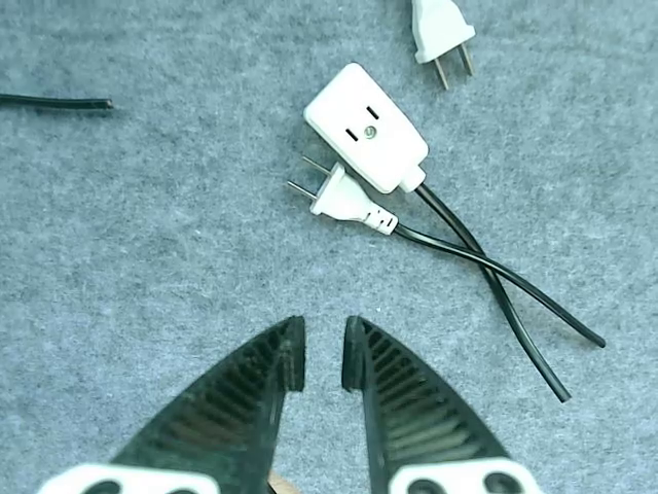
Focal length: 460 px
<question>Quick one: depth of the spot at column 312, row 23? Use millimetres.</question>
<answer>196 mm</answer>
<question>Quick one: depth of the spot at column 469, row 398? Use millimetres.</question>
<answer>247 mm</answer>
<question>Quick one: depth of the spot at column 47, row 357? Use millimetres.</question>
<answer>223 mm</answer>
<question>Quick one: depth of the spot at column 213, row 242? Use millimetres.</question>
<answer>214 mm</answer>
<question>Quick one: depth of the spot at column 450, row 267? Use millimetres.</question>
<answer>227 mm</answer>
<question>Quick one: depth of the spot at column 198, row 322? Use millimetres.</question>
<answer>224 mm</answer>
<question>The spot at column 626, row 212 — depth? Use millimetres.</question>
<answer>226 mm</answer>
